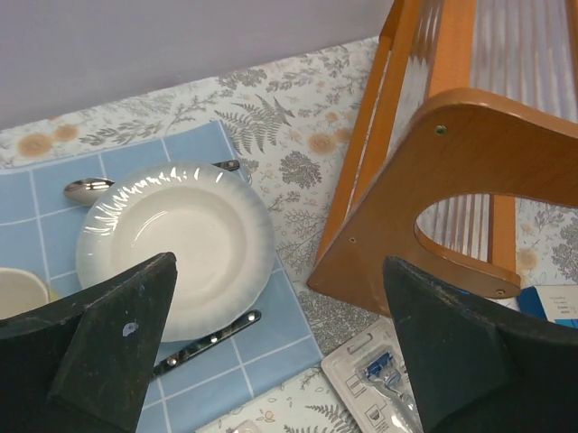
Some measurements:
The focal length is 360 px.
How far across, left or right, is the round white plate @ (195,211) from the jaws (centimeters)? Left: 10.5 cm
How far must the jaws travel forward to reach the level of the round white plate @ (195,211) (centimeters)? 20.1 cm
